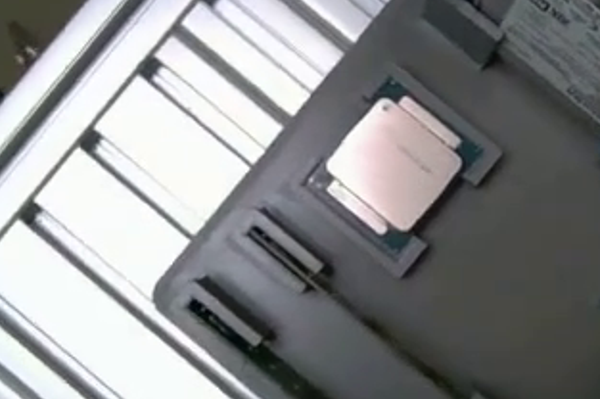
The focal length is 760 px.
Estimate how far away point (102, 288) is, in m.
0.32
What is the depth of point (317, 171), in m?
0.30
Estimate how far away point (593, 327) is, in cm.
30.5
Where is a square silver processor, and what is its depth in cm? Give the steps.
Location: (395, 162)
Edge pixels: (353, 212), (435, 118)
Apparent size = sqrt((435 - 353)^2 + (212 - 118)^2) = 125 px
True size ≈ 4.9 cm
Distance = focal length * true size / apparent size = 760 * 4.9 / 125 = 29.8 cm
